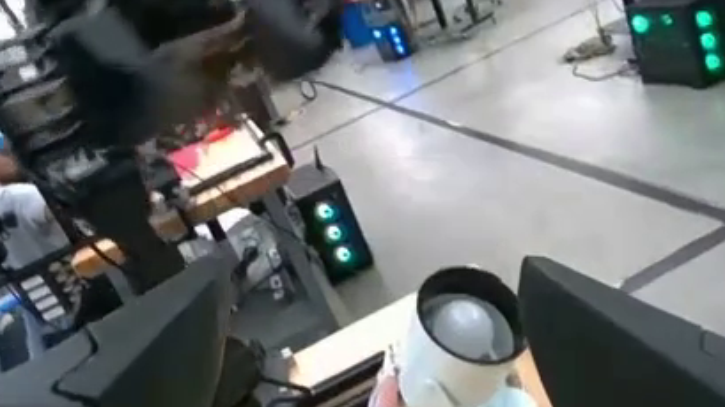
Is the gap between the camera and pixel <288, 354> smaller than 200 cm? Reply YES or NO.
YES.

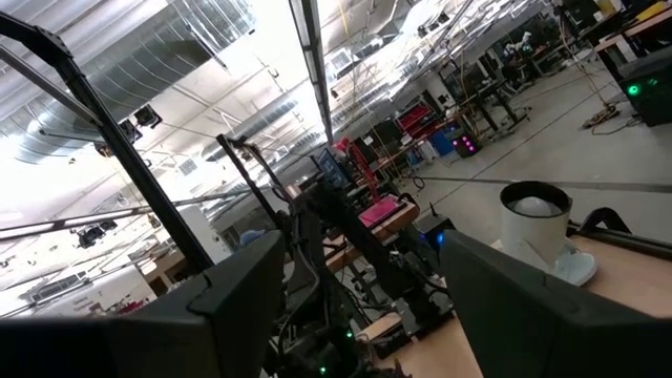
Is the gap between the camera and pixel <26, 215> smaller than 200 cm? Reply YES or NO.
NO.

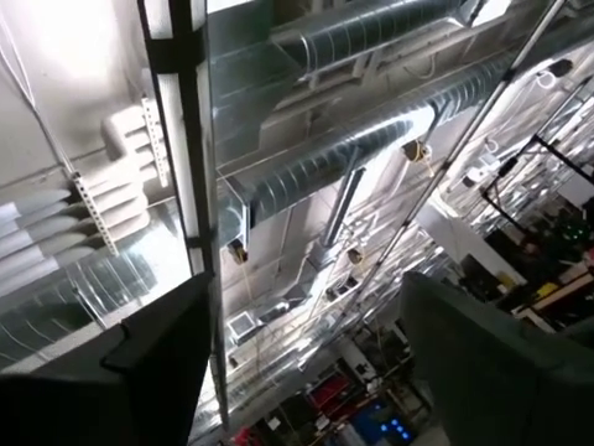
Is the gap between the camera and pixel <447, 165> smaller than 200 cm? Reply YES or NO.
NO.

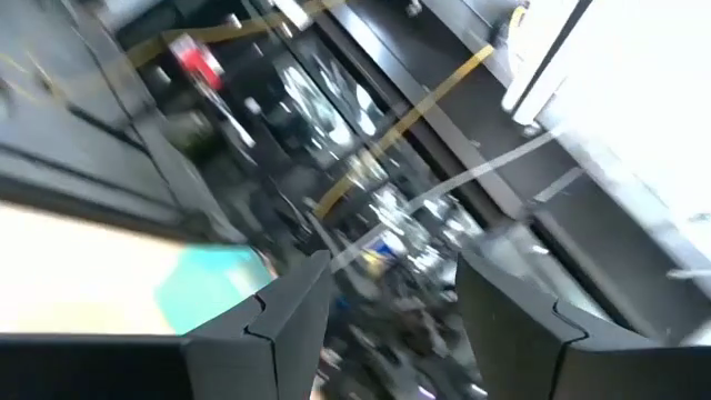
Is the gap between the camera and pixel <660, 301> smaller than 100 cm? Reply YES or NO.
NO.

